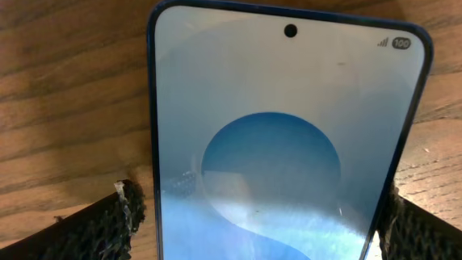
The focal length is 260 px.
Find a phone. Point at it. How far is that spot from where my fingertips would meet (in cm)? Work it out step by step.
Where the fingertips would meet: at (257, 208), depth ≈ 9.5 cm
Phone: at (286, 86), depth ≈ 7.6 cm
Forward = object depth − fingertip depth = 7.6 − 9.5 = -1.9 cm
Right of the fingertips ≈ 0.8 cm
Down from the fingertips ≈ -4.2 cm
Straight-line distance = √(forward² + right² + down²) = √((-1.9)² + 0.8² + (-4.2)²) = 4.7 cm
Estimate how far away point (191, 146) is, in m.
0.083
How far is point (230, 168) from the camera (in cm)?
8.6
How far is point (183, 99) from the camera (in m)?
0.078
